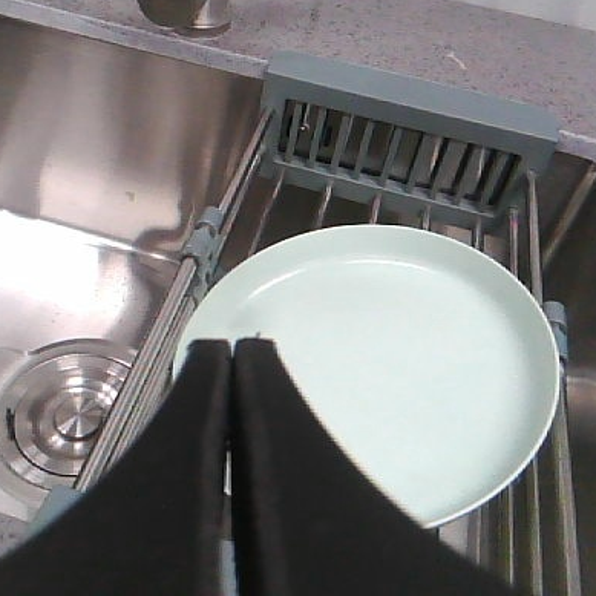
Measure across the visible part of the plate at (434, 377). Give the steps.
Actual size ≈ 17.8 cm
Edges: (246, 260), (540, 443)
Size in the image = √((540 − 246)² + (443 − 260)²) = 346 px
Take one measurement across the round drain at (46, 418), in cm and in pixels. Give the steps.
Actual size ≈ 11.1 cm
Edges: (18, 475), (86, 341)
Size in the image = √((86 − 18)² + (475 − 341)²) = 150 px
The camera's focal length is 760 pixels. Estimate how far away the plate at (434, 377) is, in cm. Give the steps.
Distance from the camera = focal length × actual size / size in the image = 760 × 17.8 / 346 = 39.1 cm
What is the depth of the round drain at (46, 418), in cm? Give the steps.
Distance from the camera = focal length × actual size / size in the image = 760 × 11.1 / 150 = 56.2 cm
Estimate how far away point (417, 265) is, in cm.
42.3
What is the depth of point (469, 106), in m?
0.500
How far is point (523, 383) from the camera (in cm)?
35.5
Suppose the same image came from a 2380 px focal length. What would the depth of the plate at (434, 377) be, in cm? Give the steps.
Distance from the camera = focal length × actual size / size in the image = 2380 × 17.8 / 346 = 122.4 cm
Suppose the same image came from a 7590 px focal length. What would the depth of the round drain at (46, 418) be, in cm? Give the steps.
Distance from the camera = focal length × actual size / size in the image = 7590 × 11.1 / 150 = 561.7 cm
